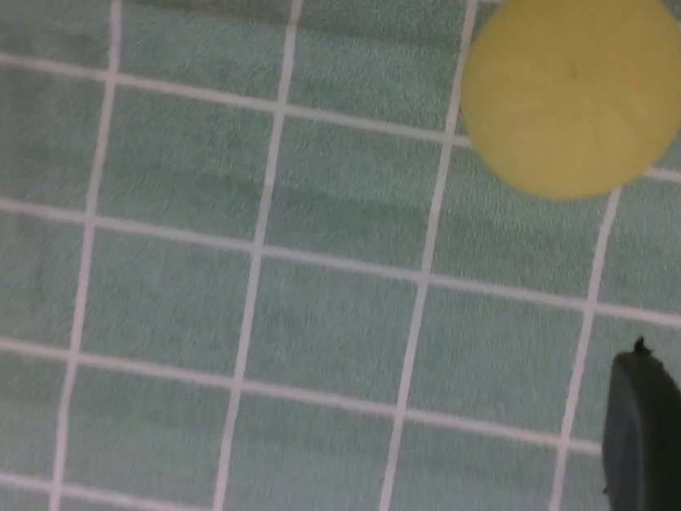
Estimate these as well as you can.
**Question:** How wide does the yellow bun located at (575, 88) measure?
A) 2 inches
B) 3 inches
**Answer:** A)

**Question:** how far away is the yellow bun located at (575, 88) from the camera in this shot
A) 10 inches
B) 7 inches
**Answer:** B)

